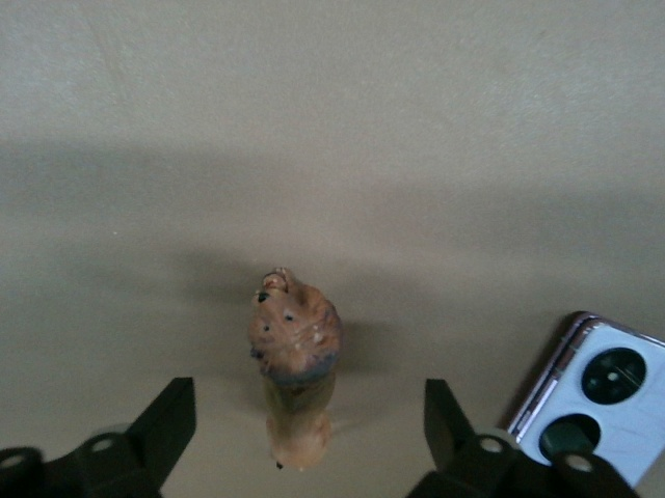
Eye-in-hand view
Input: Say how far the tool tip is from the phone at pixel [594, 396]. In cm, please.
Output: The gap between the jaw tips and the phone at pixel [594, 396] is about 14.2 centimetres.
